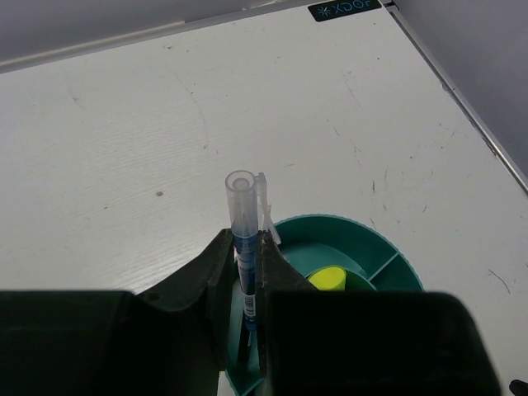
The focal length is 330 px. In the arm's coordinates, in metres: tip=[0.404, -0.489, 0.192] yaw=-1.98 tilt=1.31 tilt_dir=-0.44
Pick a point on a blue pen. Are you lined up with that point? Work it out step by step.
Blue pen: pixel (244, 218)
Where the gripper would land if lowered straight down: (246, 237)
Gap right in the picture ≈ -0.003 m
Gap up in the picture ≈ 0.001 m
Picture right, in the arm's axes = (cos(yaw), sin(yaw)) = (cos(-1.98), sin(-1.98)) = (-0.398, -0.917)
Picture up, in the arm's axes = (-sin(yaw), cos(yaw)) = (0.917, -0.398)
Move = gap right × picture right + gap up × picture up = -0.003 × (-0.398, -0.917) + 0.001 × (0.917, -0.398) = (0.002, 0.002) m
Target = tip + move = (0.404, -0.489) + (0.002, 0.002) = (0.406, -0.487) m
Length of the move = √(0.002² + 0.002²) = 0.003 m
Lined up (within 0.02 m)? 0.003 < 0.02, so yes
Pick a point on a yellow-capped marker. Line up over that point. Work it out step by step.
Yellow-capped marker: pixel (331, 278)
Where the gripper would land if lowered straight down: (246, 237)
Gap right in the picture ≈ 0.055 m
Gap up in the picture ≈ -0.009 m
Picture right, in the arm's axes = (cos(yaw), sin(yaw)) = (cos(-1.98), sin(-1.98)) = (-0.398, -0.917)
Picture up, in the arm's axes = (-sin(yaw), cos(yaw)) = (0.917, -0.398)
Move = gap right × picture right + gap up × picture up = 0.055 × (-0.398, -0.917) + (-0.009) × (0.917, -0.398) = (-0.030, -0.047) m
Target = tip + move = (0.404, -0.489) + (-0.030, -0.047) = (0.374, -0.536) m
Length of the move = √((-0.030)² + (-0.047)²) = 0.056 m
Lined up to begin with (within 0.02 m)? 0.056 ≥ 0.02, so no
